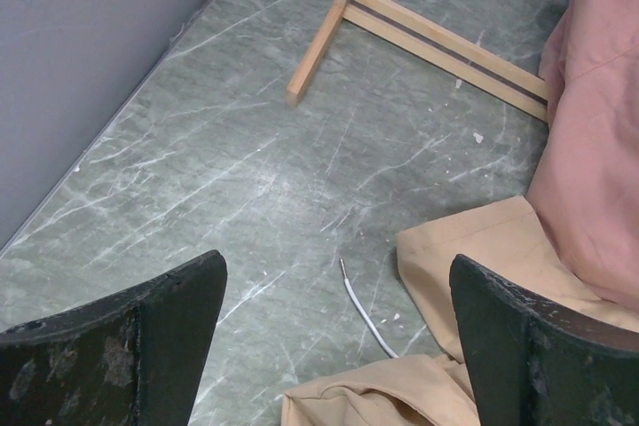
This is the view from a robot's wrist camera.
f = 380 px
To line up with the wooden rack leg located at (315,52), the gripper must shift left.
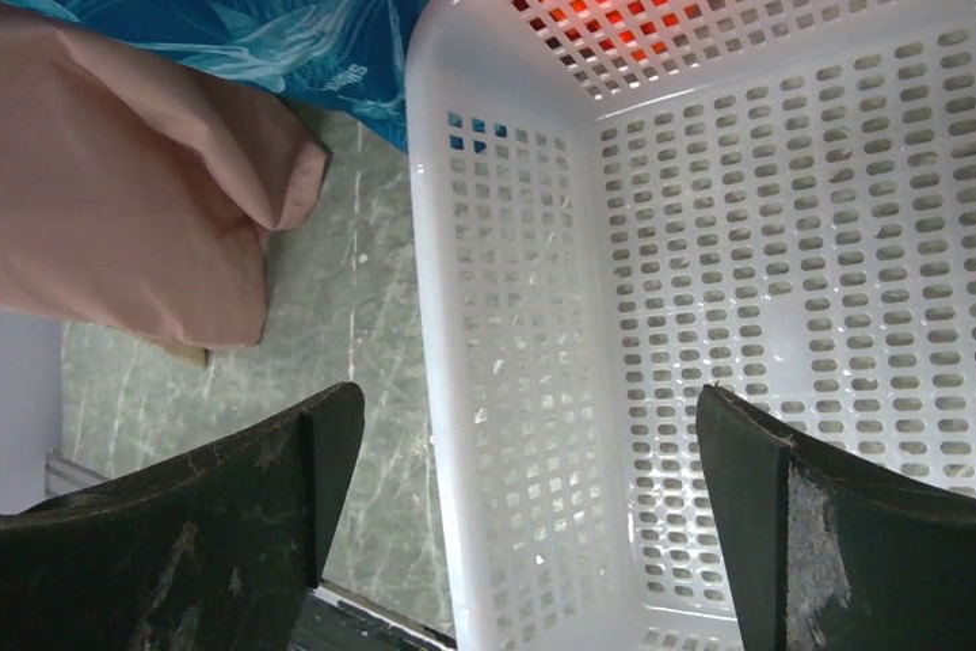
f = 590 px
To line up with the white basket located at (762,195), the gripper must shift right.
